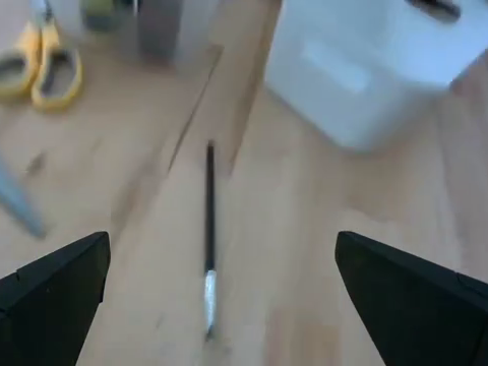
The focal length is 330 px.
<question>If the gripper moved a little to the right in this view, would it get closer to the yellow-handled scissors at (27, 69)?</question>
<answer>no</answer>
<question>If you faced the camera, which of your ears, left or right, would be farther from the yellow-handled scissors?</question>
<answer>left</answer>
